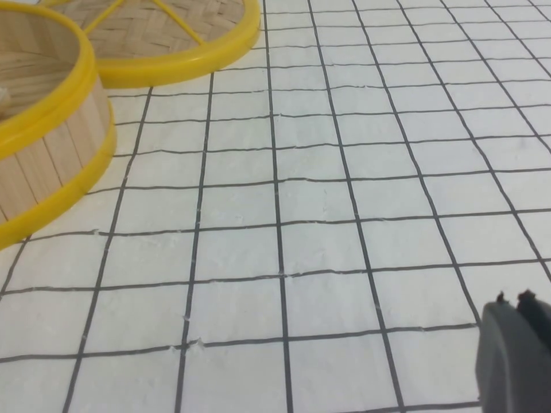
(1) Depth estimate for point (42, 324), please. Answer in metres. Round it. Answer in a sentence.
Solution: Point (42, 324) is at a depth of 0.27 m.
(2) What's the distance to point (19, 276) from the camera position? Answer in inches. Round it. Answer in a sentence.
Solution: The range from the camera to point (19, 276) is 11 in.
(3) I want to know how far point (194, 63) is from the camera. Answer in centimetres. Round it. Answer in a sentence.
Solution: Seen from the camera, point (194, 63) lies at a depth of 45 cm.
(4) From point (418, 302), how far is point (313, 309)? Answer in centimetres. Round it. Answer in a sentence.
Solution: The segment joining point (418, 302) and point (313, 309) has a length of 5 cm.
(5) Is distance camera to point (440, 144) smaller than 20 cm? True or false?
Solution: False
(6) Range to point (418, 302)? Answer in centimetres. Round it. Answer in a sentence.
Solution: Point (418, 302) has a depth from the camera of 26 cm.
